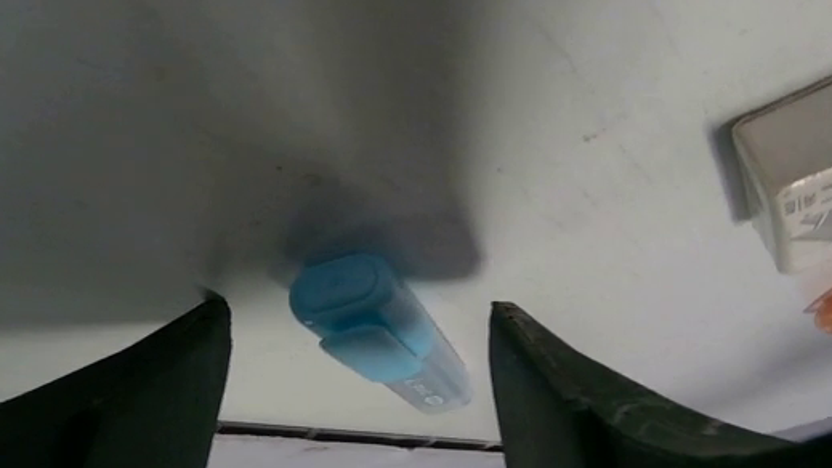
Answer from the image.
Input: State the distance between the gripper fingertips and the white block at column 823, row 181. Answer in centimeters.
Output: 9.6 centimetres from the fingertips.
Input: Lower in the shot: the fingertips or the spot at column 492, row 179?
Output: The fingertips are lower in the shot.
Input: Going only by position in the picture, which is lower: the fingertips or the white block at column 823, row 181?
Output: The fingertips are lower in the picture.
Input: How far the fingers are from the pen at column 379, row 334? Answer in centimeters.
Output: Distance is 1.2 centimetres.
